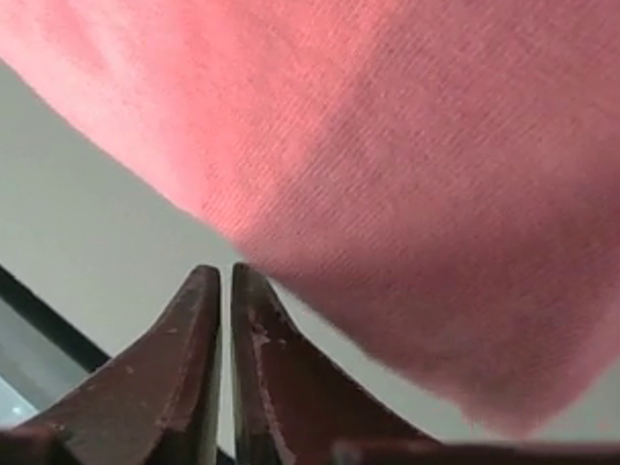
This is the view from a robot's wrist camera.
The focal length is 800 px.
the spot at pixel <614, 213> camera range - 9.7 centimeters
deeper of the spot at pixel <151, 105> and the spot at pixel <572, 47> - the spot at pixel <151, 105>
the spot at pixel <54, 147> rearward offset from the spot at pixel <292, 366> - 13.4 centimeters
camera-to-spot at pixel <457, 355> distance - 12.1 centimeters
the spot at pixel <1, 223> depth value - 30.8 centimeters
